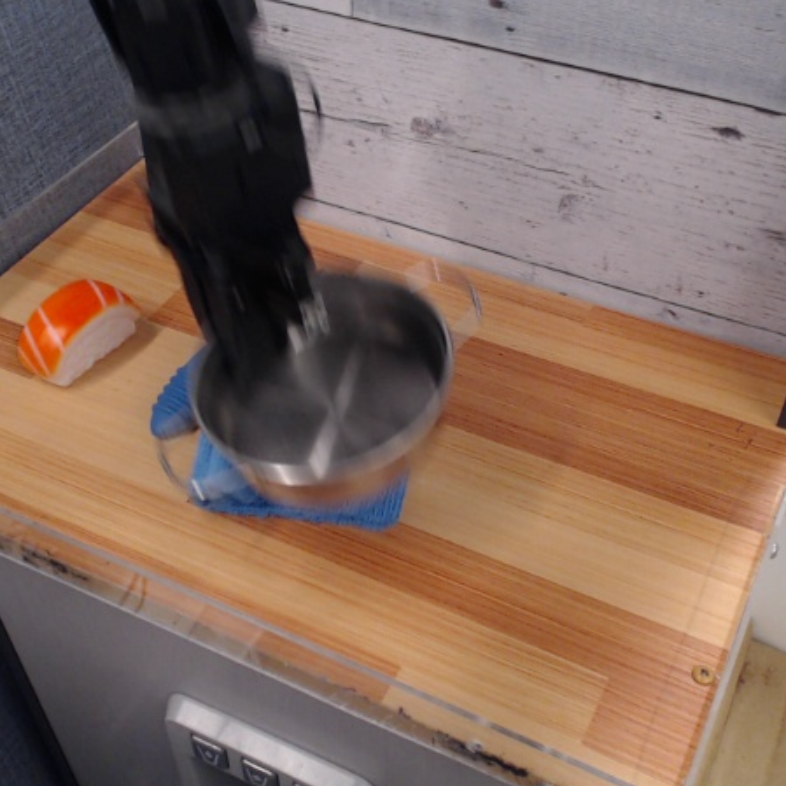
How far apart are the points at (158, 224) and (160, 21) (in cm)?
10.6
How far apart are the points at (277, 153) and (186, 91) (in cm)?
4.2
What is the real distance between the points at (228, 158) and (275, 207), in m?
0.028
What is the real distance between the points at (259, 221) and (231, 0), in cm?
7.5
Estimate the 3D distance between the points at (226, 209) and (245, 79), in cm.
4.6
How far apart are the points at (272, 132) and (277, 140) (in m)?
0.004
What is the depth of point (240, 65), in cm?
37.7
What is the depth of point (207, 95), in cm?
35.4
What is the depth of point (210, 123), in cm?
35.5
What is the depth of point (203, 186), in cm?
37.0
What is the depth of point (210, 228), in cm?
38.0
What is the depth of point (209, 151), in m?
0.364
